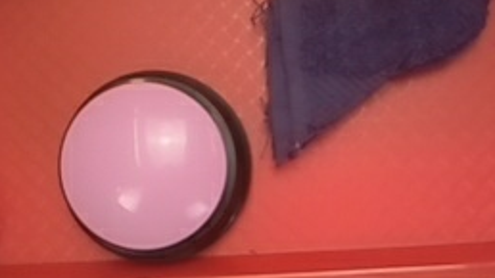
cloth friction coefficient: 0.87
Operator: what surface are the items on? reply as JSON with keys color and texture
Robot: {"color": "red", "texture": "fine crosshatched pattern"}
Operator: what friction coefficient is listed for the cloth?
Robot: 0.87
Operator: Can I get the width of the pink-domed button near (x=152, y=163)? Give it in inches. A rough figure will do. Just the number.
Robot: 3
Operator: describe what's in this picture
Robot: A pink domed button with a black rim and a dark blue-purple piece of cloth with frayed edges are on a red textured surface.
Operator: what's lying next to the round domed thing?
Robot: a dark blue-purple piece of cloth
